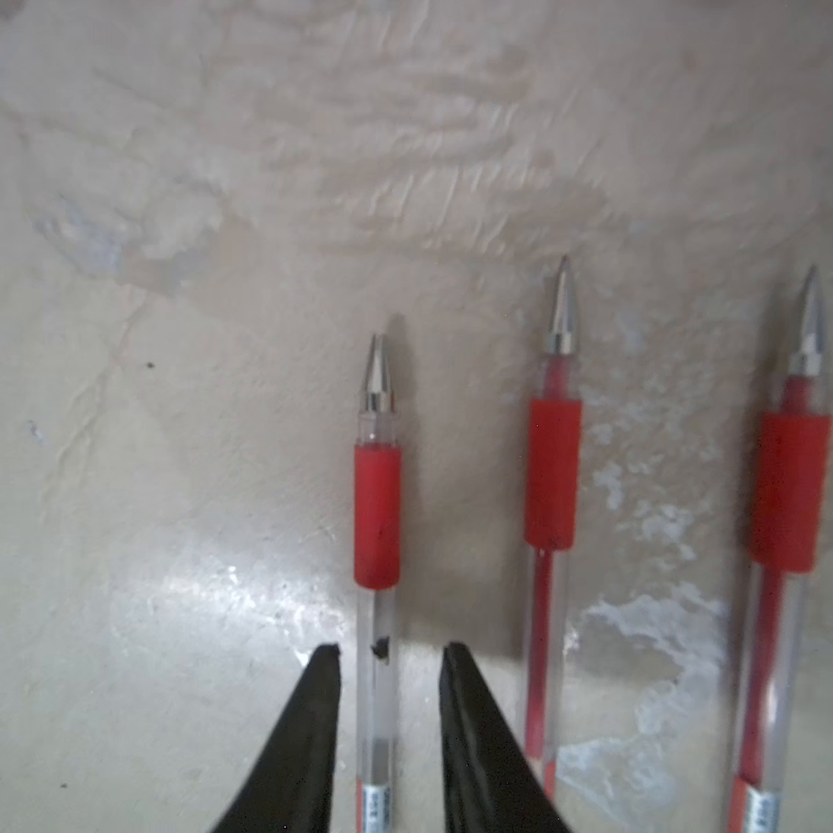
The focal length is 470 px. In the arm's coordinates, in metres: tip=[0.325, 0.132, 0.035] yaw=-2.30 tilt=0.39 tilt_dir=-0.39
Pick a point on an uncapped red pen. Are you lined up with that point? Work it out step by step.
Uncapped red pen: pixel (375, 505)
Where the gripper would land: (397, 625)
Offset right in the image ≈ -0.004 m
Offset up in the image ≈ 0.030 m
Image right, in the arm's axes = (cos(yaw), sin(yaw)) = (cos(-2.30), sin(-2.30)) = (-0.666, -0.746)
Image up, in the arm's axes = (-sin(yaw), cos(yaw)) = (0.746, -0.666)
Move = offset right × image right + offset up × image up = -0.004 × (-0.666, -0.746) + 0.030 × (0.746, -0.666) = (0.025, -0.017) m
Target = tip + move = (0.325, 0.132) + (0.025, -0.017) = (0.350, 0.115) m
Distance to move = √(0.025² + (-0.017)²) = 0.030 m
Lined up (within 0.02 m)? 0.030 ≥ 0.02, so no
